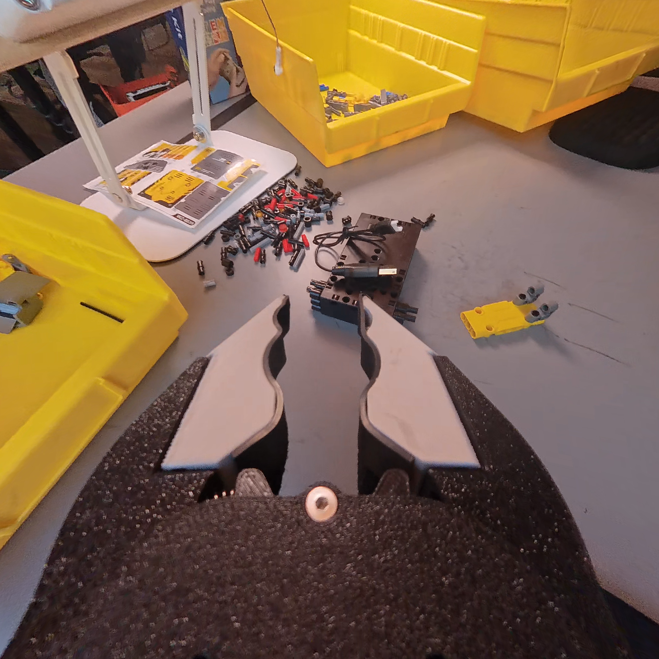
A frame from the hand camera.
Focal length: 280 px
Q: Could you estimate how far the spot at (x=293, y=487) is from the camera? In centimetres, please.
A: Estimated at 16.6 centimetres.
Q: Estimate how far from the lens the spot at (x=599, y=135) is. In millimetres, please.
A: I'd estimate 321 millimetres.
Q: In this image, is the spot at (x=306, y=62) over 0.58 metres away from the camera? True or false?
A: False.
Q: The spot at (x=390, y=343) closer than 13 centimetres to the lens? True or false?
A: True.
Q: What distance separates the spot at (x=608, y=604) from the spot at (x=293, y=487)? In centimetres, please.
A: Looks like 15.5 centimetres.
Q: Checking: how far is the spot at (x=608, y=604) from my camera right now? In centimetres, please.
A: It's 12.4 centimetres away.
